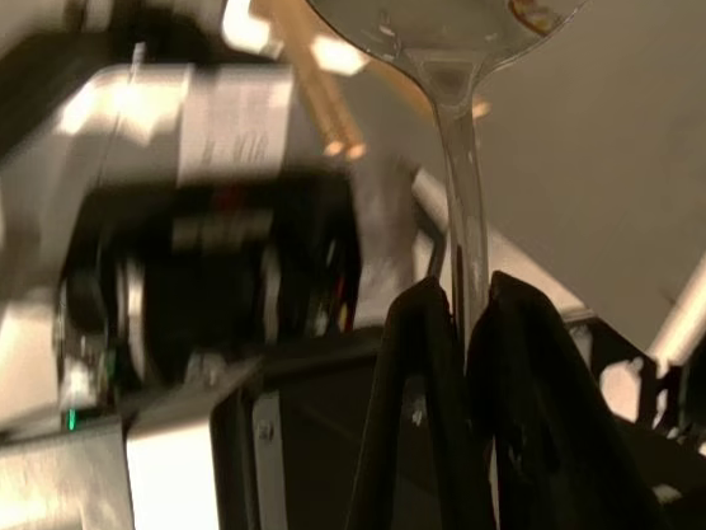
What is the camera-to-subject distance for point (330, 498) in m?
0.52

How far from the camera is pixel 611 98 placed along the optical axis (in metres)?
0.32

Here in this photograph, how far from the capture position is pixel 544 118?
0.35m

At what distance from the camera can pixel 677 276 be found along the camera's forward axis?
291 millimetres

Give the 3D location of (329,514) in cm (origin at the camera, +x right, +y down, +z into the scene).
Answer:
(-1.6, 16.1, 52.1)

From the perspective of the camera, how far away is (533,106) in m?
0.35

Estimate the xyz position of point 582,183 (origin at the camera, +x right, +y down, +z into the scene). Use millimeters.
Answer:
(91, -32, 328)

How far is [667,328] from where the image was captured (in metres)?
0.29

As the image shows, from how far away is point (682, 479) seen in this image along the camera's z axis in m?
0.38

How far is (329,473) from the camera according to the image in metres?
0.52

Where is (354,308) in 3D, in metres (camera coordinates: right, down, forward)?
(0.001, 0.051, 0.950)

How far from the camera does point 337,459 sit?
51.9cm
